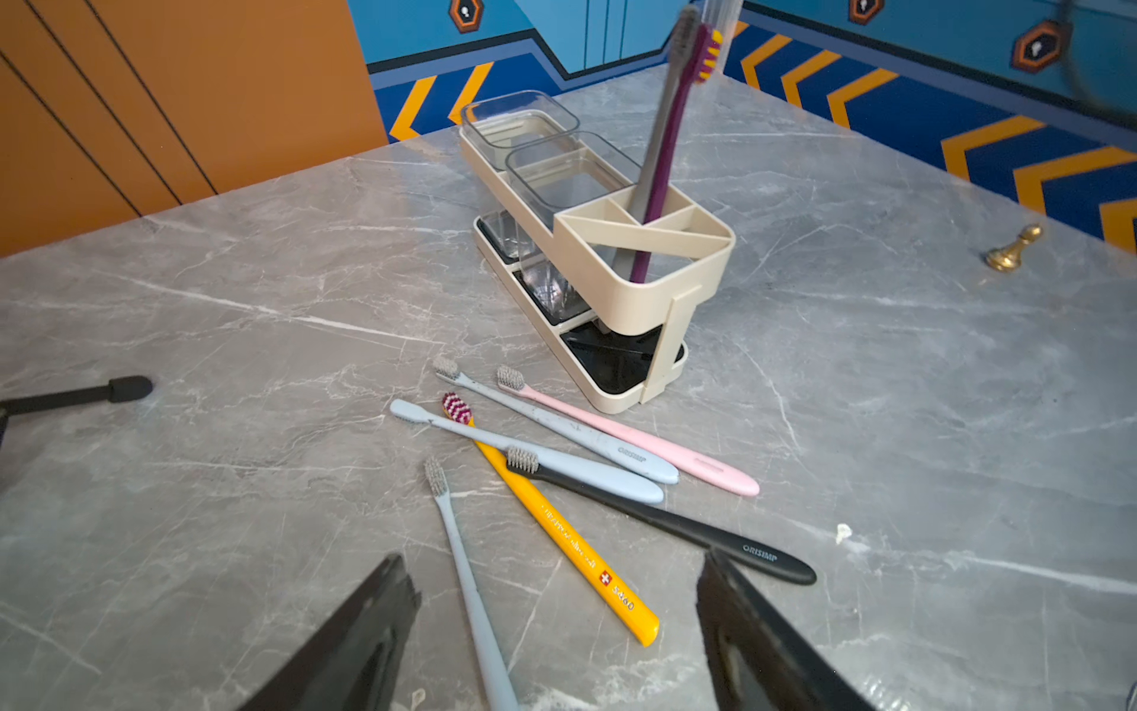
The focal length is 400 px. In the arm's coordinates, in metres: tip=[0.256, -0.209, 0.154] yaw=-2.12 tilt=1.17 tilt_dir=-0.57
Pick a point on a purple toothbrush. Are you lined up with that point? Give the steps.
Purple toothbrush: pixel (660, 161)
Spot straight below the gripper: (544, 646)
Offset right in the image ≈ 0.062 m
Offset up in the image ≈ 0.205 m
Image right, in the arm's axes = (cos(yaw), sin(yaw)) = (cos(-2.12), sin(-2.12)) = (-0.522, -0.853)
Image up, in the arm's axes = (-sin(yaw), cos(yaw)) = (0.853, -0.522)
Move = offset right × image right + offset up × image up = 0.062 × (-0.522, -0.853) + 0.205 × (0.853, -0.522) = (0.143, -0.160) m
Target = tip + move = (0.256, -0.209) + (0.143, -0.160) = (0.399, -0.369) m
Length of the move = √(0.143² + (-0.160)²) = 0.215 m
Lined up (within 0.02 m)? 0.215 ≥ 0.02, so no
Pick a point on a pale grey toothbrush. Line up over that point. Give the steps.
Pale grey toothbrush: pixel (473, 589)
Spot straight below the gripper: (544, 646)
Offset right in the image ≈ -0.038 m
Offset up in the image ≈ 0.022 m
Image right, in the arm's axes = (cos(yaw), sin(yaw)) = (cos(-2.12), sin(-2.12)) = (-0.522, -0.853)
Image up, in the arm's axes = (-sin(yaw), cos(yaw)) = (0.853, -0.522)
Move = offset right × image right + offset up × image up = -0.038 × (-0.522, -0.853) + 0.022 × (0.853, -0.522) = (0.039, 0.021) m
Target = tip + move = (0.256, -0.209) + (0.039, 0.021) = (0.295, -0.188) m
Length of the move = √(0.039² + 0.021²) = 0.044 m
Lined up to begin with (within 0.02 m)? 0.044 ≥ 0.02, so no
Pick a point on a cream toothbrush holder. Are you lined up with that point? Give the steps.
Cream toothbrush holder: pixel (671, 345)
Spot straight below the gripper: (544, 646)
Offset right in the image ≈ 0.075 m
Offset up in the image ≈ 0.138 m
Image right, in the arm's axes = (cos(yaw), sin(yaw)) = (cos(-2.12), sin(-2.12)) = (-0.522, -0.853)
Image up, in the arm's axes = (-sin(yaw), cos(yaw)) = (0.853, -0.522)
Move = offset right × image right + offset up × image up = 0.075 × (-0.522, -0.853) + 0.138 × (0.853, -0.522) = (0.079, -0.136) m
Target = tip + move = (0.256, -0.209) + (0.079, -0.136) = (0.335, -0.345) m
Length of the move = √(0.079² + (-0.136)²) = 0.157 m
Lined up (within 0.02 m)? 0.157 ≥ 0.02, so no
